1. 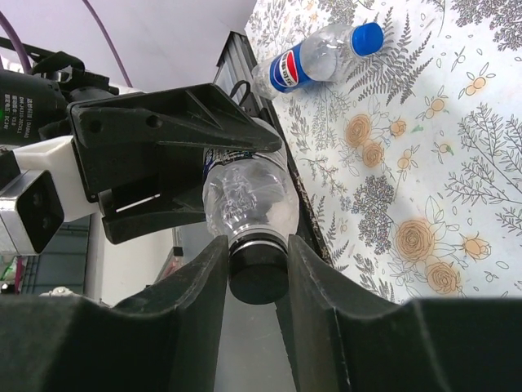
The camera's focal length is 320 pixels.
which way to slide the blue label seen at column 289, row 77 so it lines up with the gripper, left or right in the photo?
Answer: left
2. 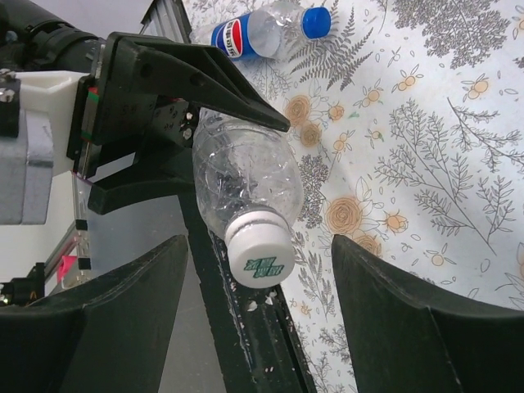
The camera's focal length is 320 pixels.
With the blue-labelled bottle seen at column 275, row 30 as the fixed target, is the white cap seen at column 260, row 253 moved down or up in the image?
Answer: up
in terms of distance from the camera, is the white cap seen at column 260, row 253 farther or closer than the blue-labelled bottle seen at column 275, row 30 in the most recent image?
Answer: closer
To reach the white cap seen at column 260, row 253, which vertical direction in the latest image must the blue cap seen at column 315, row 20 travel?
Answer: down
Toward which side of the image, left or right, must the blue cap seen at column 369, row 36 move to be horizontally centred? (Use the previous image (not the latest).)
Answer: left
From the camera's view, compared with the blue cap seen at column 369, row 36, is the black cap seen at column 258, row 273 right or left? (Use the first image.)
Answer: left
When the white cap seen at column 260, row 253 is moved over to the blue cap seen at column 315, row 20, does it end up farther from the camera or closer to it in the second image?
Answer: farther
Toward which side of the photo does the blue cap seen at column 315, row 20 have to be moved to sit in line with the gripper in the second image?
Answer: left
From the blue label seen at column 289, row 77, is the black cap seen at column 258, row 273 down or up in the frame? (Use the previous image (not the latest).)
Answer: down
